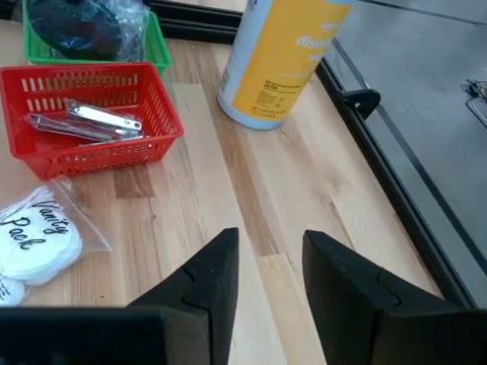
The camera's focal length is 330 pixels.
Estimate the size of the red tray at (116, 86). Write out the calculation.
Physical size ≈ 15.2 cm
Edge pixels: (6, 126), (168, 101)
Apparent size = sqrt((168 - 6)^2 + (126 - 101)^2) = 164 px
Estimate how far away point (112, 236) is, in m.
0.32
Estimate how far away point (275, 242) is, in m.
0.37
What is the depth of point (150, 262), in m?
0.31
